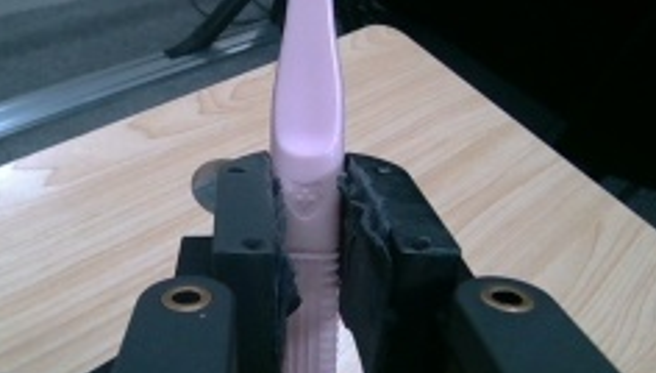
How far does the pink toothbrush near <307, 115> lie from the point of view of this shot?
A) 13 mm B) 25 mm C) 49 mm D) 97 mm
D
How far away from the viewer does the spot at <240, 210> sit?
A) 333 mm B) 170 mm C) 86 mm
C
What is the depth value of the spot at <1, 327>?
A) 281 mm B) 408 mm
A
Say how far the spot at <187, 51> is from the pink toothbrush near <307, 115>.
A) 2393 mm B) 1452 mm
B
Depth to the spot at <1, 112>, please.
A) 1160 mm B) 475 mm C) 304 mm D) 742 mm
A
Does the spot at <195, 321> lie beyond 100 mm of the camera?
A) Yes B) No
B
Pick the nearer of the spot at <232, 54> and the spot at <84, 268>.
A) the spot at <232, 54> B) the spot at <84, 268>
B
